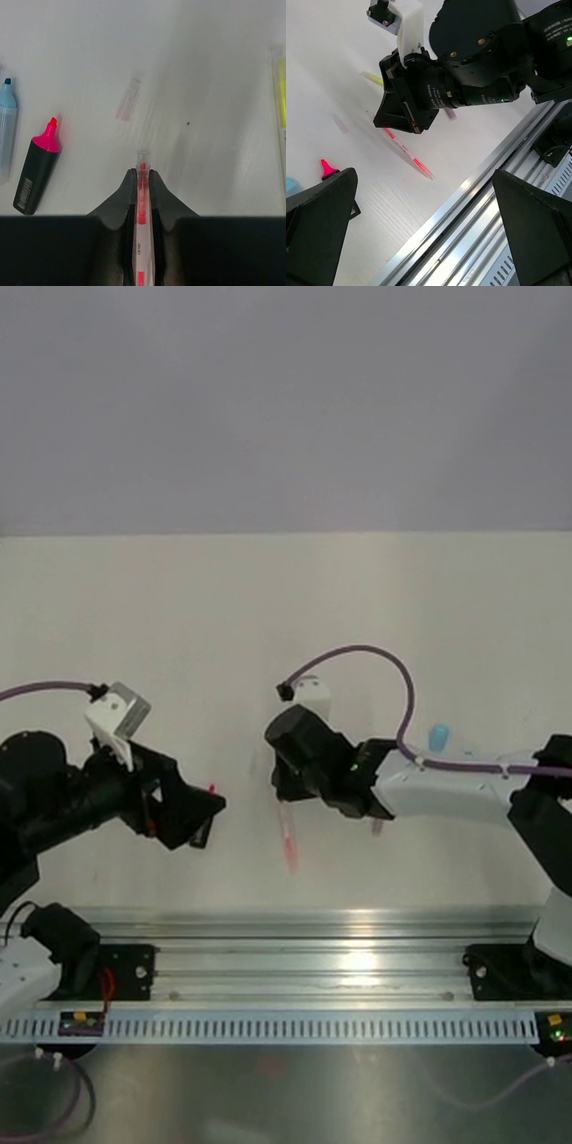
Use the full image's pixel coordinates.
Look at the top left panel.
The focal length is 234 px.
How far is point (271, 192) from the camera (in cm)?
16.6
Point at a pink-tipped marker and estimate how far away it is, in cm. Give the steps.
Location: (40, 166)
Edges: (25, 161), (52, 170)
Span in pixels = √((52 - 25)² + (170 - 161)²) = 28 px
Physical span ≈ 2.5 cm
Distance = focal length · physical span / span in pixels = 234 · 2.5 / 28 = 20.9 cm
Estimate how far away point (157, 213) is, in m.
0.08
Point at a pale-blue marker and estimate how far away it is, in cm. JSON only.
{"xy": [0, 140], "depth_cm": 21.6}
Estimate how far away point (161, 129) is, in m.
0.18
